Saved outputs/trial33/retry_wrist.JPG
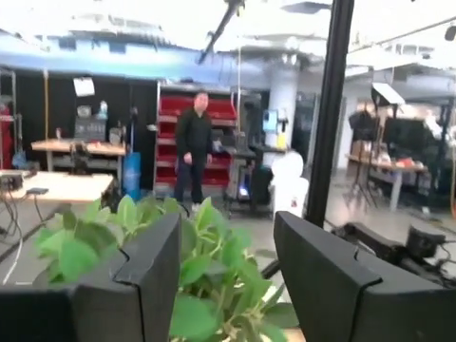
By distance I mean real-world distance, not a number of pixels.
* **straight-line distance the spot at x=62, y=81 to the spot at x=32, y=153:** 1.18 m.
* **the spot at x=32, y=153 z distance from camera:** 4.19 m.
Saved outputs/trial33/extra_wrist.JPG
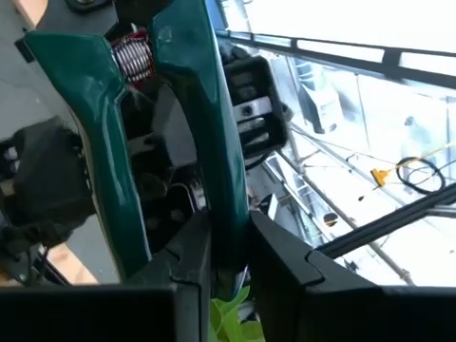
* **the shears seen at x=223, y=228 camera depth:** 0.09 m.
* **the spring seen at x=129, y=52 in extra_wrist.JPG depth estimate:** 0.09 m.
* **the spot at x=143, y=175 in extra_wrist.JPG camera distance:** 0.20 m.
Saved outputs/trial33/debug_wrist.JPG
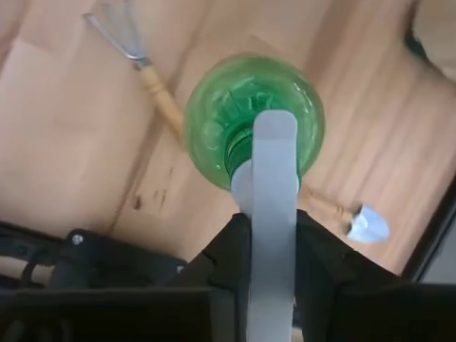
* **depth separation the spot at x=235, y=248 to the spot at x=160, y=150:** 0.24 m.
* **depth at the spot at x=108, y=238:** 0.31 m.
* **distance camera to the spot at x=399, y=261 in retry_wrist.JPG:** 0.79 m.
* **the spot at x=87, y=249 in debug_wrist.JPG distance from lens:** 0.30 m.
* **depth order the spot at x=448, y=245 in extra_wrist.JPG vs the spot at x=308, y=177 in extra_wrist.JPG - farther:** The spot at x=308, y=177 in extra_wrist.JPG.
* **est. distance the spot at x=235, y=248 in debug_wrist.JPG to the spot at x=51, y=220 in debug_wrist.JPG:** 0.29 m.
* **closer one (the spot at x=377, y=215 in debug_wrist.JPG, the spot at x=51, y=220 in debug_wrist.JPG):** The spot at x=51, y=220 in debug_wrist.JPG.
